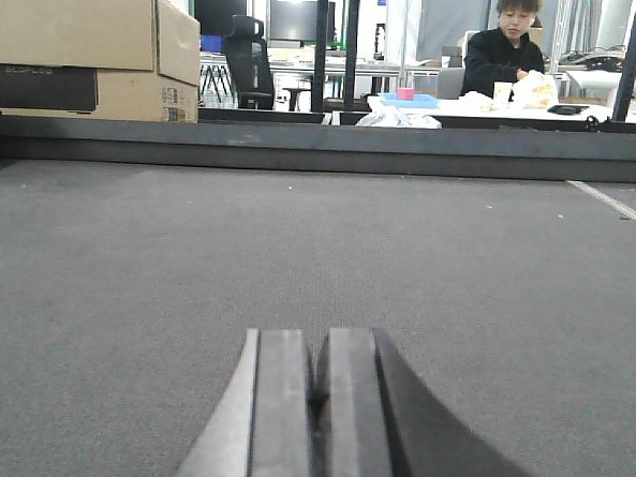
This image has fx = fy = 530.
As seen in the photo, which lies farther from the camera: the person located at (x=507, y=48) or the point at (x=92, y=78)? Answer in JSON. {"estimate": "person located at (x=507, y=48)"}
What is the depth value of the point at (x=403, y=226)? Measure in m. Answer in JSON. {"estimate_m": 0.677}
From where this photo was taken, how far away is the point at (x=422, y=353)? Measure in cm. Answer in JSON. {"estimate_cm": 40.9}
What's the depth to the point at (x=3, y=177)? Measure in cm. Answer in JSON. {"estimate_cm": 82.9}
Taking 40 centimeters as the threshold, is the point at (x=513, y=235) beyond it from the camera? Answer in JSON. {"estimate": true}
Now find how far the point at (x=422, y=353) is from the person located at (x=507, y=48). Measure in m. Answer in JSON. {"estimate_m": 2.280}
